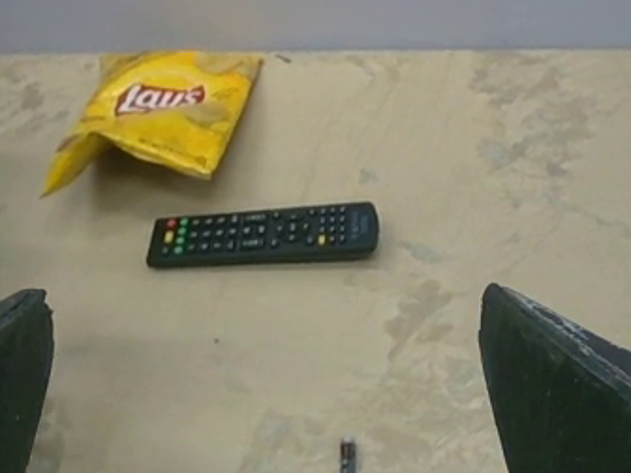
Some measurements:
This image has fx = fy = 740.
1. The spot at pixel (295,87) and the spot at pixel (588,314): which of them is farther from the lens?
the spot at pixel (295,87)
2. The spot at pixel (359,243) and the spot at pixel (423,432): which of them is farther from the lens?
the spot at pixel (359,243)
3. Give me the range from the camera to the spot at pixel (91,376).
about 21.2 inches
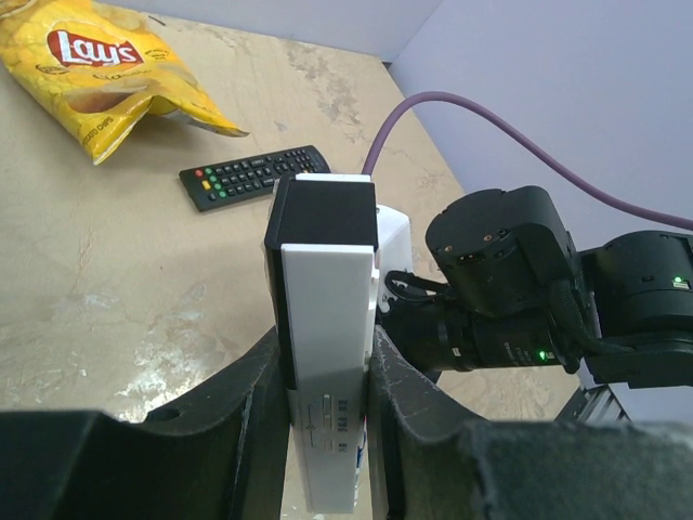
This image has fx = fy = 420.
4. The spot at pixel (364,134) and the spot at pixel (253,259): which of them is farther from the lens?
the spot at pixel (364,134)
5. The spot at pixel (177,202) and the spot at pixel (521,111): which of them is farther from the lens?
the spot at pixel (521,111)
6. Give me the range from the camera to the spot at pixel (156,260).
about 14.8 inches
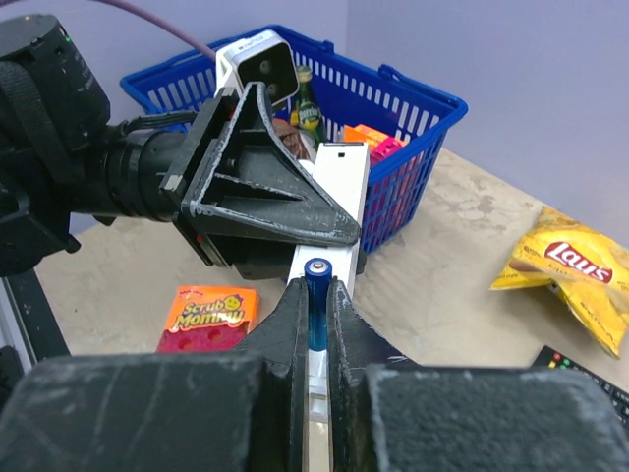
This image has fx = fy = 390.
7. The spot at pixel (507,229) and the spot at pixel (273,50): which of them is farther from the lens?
the spot at pixel (507,229)
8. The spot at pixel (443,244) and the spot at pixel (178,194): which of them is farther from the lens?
the spot at pixel (443,244)
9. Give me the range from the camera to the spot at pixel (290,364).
about 2.8 inches
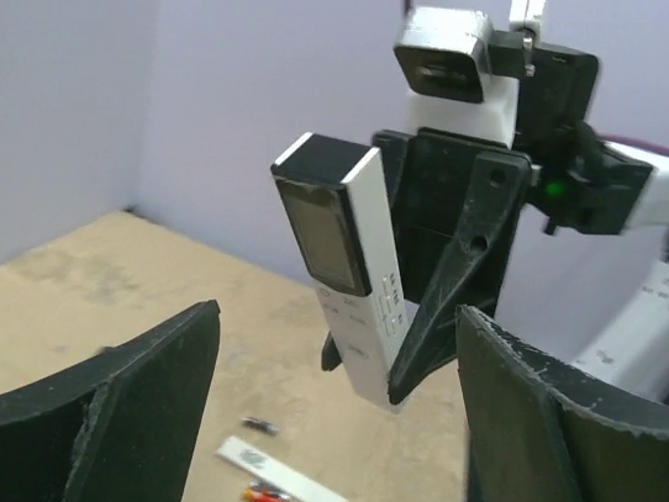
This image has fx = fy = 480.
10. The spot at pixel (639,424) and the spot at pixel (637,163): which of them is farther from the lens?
the spot at pixel (637,163)
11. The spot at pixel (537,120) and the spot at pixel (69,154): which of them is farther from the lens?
the spot at pixel (69,154)
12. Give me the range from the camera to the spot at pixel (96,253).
about 31.2 inches
